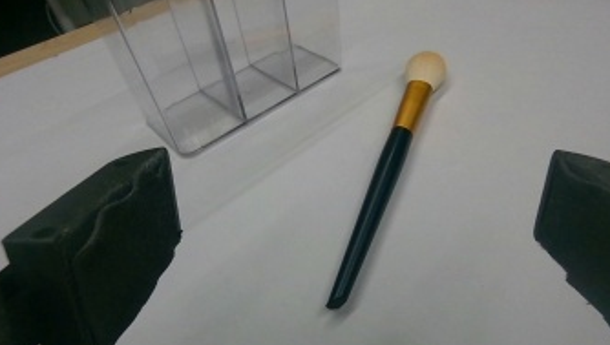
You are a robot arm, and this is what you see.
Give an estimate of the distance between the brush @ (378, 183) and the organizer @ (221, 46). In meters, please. 0.109 meters
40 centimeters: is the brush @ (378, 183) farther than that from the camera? Nope
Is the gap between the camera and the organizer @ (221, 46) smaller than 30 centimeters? Yep
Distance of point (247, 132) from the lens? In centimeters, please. 24.1 centimeters
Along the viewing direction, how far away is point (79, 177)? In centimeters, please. 23.0 centimeters
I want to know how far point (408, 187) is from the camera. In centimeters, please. 19.3 centimeters
